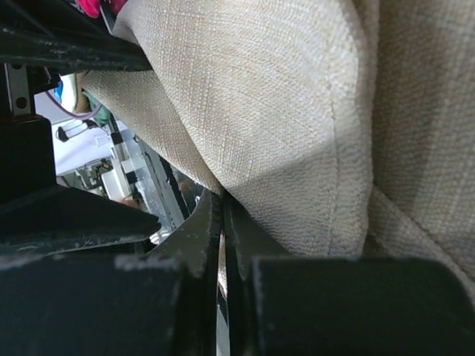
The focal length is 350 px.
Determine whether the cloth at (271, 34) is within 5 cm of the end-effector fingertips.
no
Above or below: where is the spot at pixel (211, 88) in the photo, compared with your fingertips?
above
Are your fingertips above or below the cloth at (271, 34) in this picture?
below
